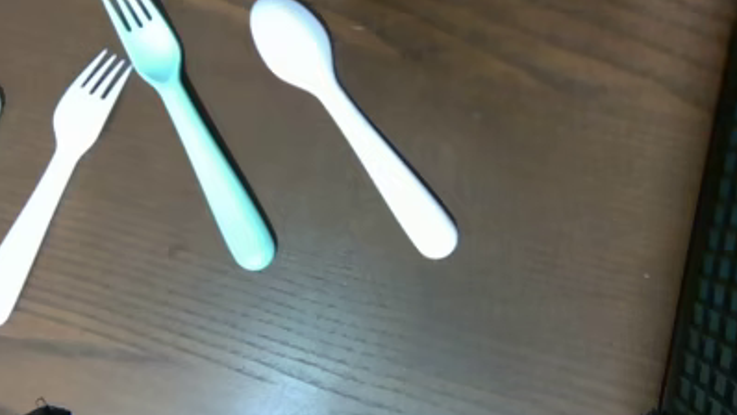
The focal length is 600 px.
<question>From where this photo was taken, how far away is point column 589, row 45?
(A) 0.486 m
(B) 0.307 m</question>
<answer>B</answer>
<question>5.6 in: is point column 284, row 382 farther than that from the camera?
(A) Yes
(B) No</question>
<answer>A</answer>
